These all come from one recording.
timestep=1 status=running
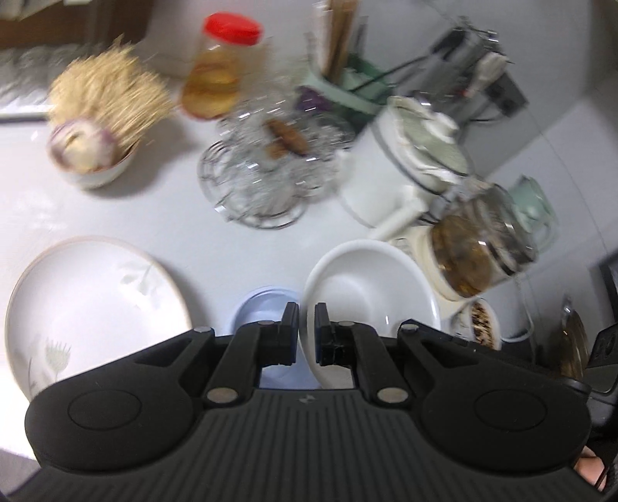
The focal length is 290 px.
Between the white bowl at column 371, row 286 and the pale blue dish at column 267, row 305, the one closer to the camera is the white bowl.
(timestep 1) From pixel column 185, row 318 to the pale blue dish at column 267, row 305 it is 0.11 m.
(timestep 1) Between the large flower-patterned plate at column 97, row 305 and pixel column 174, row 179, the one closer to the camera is the large flower-patterned plate at column 97, row 305.
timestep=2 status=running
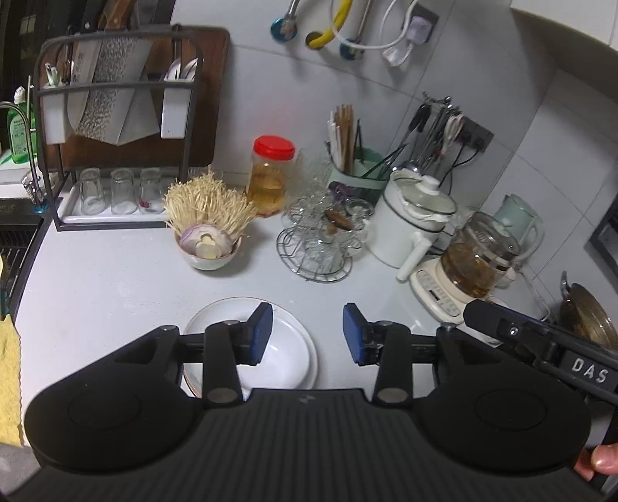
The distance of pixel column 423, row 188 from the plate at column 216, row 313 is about 0.50 m.
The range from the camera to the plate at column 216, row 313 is 0.40 m.
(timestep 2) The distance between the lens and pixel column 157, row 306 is 0.41 m.
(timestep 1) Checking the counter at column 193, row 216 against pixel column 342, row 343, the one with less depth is pixel column 342, row 343.
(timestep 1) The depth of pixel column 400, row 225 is 0.40 m.
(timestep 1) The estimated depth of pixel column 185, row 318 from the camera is 0.23 m.
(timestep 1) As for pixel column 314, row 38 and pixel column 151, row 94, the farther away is pixel column 314, row 38.
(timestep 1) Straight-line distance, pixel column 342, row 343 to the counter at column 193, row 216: 0.30 m.
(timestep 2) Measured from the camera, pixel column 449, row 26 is 0.53 m away.
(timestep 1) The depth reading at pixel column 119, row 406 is 0.05 m.
